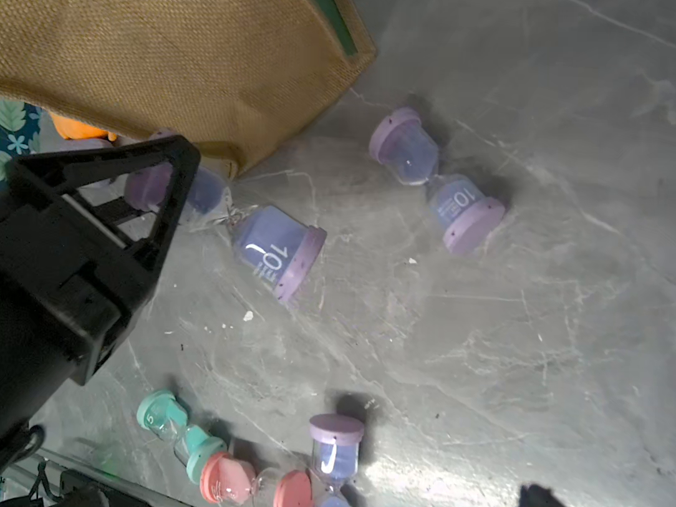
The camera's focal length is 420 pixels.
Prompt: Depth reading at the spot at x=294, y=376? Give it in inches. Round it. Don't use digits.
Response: Fifteen inches

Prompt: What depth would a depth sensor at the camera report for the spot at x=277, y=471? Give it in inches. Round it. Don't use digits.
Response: Fourteen inches

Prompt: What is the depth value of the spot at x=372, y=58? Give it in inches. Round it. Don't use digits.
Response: Fifteen inches

